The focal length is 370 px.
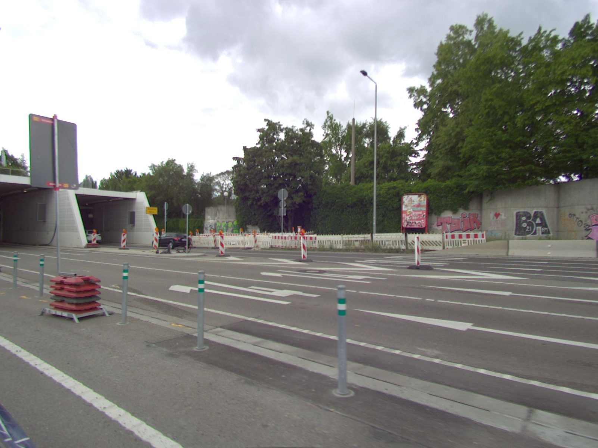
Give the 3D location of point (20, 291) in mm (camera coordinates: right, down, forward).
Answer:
(-7096, 1665, 9289)

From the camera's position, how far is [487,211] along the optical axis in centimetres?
2719

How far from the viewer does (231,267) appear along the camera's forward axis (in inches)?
591

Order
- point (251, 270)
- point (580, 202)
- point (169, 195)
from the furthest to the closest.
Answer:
point (169, 195) > point (580, 202) > point (251, 270)

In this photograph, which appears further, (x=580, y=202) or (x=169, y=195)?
(x=169, y=195)

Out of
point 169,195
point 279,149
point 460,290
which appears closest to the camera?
point 460,290

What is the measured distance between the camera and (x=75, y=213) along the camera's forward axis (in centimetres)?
3058

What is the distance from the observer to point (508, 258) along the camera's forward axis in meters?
18.6

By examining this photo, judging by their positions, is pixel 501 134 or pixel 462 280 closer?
pixel 462 280

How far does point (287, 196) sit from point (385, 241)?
9.76m

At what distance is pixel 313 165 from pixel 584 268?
22.3m

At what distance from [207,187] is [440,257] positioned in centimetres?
4305

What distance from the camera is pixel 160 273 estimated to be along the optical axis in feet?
42.9

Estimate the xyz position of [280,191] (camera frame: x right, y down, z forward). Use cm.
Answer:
(-170, -289, 3380)

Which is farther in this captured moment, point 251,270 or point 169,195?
point 169,195

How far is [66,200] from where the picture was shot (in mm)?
31590

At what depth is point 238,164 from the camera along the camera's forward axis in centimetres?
3502

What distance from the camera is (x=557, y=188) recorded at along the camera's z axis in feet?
80.7

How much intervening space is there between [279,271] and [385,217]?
2005cm

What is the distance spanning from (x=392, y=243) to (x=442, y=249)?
10.1ft

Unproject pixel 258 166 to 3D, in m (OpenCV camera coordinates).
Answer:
(-3.68, -5.02, 33.35)

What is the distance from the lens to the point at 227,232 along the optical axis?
40.4m

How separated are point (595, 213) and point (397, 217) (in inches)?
499
